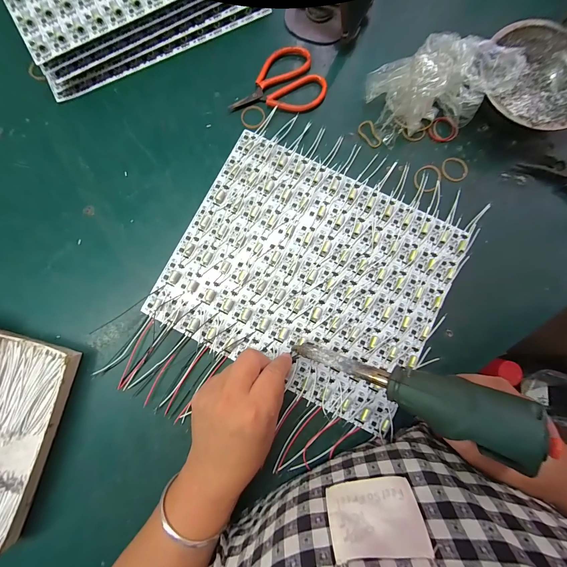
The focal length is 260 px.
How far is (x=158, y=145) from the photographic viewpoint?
0.31m

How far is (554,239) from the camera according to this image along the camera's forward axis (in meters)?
0.29

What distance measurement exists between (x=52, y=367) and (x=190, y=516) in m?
0.20

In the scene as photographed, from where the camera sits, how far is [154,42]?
1.019 feet

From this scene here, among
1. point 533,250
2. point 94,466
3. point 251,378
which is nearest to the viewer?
point 251,378

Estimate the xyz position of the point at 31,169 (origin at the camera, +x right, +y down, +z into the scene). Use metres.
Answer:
(-0.295, -0.133, 0.302)

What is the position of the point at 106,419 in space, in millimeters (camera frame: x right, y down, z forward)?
(-184, 142, 269)

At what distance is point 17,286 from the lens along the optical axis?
0.950 ft

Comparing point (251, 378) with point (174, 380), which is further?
point (174, 380)

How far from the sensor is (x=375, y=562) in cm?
15.3

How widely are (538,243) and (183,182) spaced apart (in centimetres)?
40.9

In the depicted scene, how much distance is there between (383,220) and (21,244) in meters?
0.42

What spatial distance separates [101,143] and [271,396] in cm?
34.3

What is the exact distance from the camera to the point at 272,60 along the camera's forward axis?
308mm

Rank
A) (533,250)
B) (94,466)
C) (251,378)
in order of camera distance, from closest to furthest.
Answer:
1. (251,378)
2. (94,466)
3. (533,250)

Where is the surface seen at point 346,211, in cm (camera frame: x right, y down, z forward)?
(7.1, -8.2, 29.4)

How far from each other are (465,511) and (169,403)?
0.844 feet

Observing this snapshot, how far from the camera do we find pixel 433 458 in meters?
0.19

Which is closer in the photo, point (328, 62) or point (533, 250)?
point (533, 250)

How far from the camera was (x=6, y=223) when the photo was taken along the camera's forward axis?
30.2 centimetres

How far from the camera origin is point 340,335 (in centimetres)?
27.9

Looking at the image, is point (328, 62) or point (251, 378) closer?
point (251, 378)

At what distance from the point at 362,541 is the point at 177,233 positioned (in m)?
0.30
